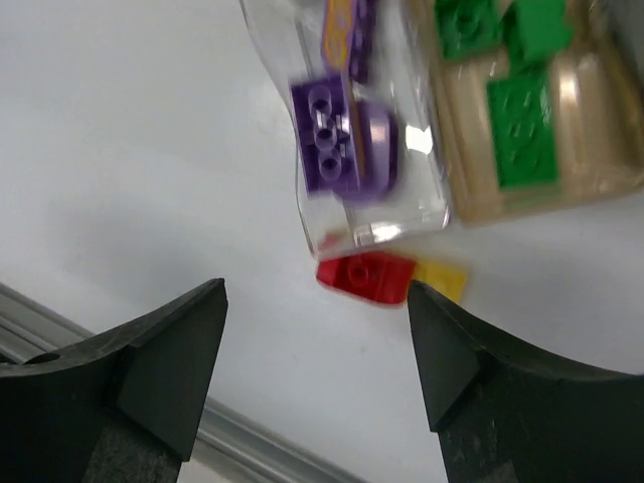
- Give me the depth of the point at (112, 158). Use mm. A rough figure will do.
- 340 millimeters.
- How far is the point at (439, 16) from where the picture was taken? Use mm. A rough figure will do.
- 215 millimeters.
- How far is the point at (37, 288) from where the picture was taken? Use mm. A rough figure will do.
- 408 millimeters.
